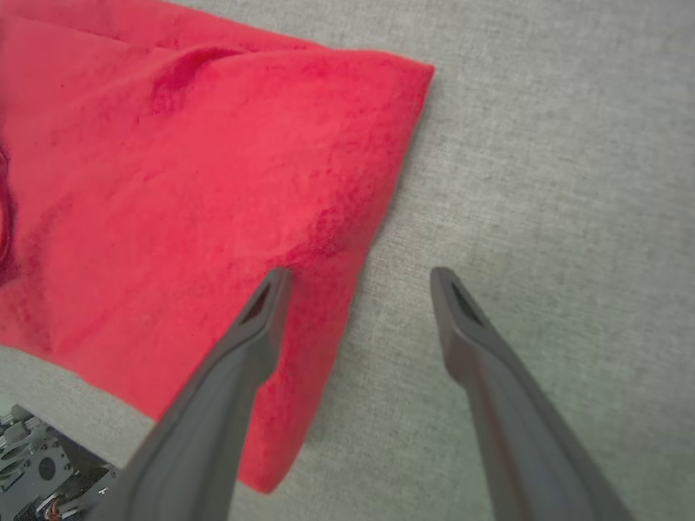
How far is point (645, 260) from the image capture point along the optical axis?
0.374 ft

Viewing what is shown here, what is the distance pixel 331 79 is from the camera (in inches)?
5.26

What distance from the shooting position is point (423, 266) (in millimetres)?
131

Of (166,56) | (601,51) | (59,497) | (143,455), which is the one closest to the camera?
(143,455)

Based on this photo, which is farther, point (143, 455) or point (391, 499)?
point (391, 499)

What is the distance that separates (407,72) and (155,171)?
110mm

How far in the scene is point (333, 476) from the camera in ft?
0.45

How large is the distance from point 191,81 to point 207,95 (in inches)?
0.43

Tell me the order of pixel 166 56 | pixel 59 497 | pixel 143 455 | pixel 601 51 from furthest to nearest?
pixel 59 497 > pixel 166 56 > pixel 601 51 > pixel 143 455

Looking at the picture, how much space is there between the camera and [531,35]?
13.1 centimetres

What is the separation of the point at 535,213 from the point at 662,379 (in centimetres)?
6.9

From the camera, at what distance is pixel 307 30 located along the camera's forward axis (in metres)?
0.15

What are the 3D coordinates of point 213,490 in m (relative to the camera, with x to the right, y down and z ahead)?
(-0.022, 0.038, 0.059)

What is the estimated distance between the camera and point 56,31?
163mm

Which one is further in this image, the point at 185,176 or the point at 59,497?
the point at 59,497

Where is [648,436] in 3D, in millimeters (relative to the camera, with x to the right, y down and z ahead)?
(99, 58, 111)

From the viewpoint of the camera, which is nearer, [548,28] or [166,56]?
[548,28]

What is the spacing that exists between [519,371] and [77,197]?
0.606ft

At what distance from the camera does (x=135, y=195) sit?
0.15 meters

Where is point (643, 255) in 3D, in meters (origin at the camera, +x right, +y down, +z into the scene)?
(0.100, -0.002, 0.114)

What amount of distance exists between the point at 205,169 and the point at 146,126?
0.04 m

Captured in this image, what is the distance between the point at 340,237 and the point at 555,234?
2.99 inches

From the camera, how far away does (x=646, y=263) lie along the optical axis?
0.11 meters
